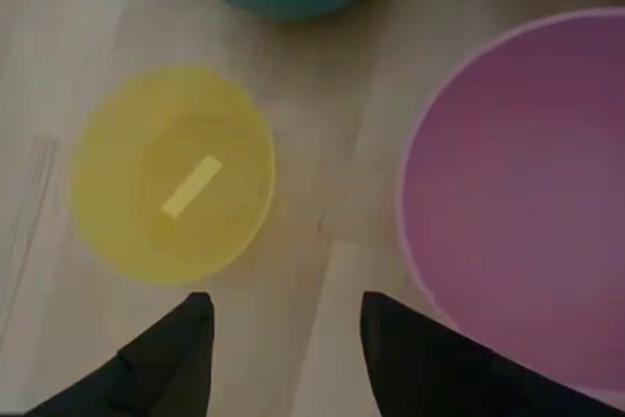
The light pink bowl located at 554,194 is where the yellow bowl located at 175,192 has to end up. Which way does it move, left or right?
right
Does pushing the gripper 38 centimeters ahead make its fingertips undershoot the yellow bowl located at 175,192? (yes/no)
No.
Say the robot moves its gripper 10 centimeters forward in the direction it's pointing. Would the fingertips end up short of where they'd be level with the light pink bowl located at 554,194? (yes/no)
Yes.
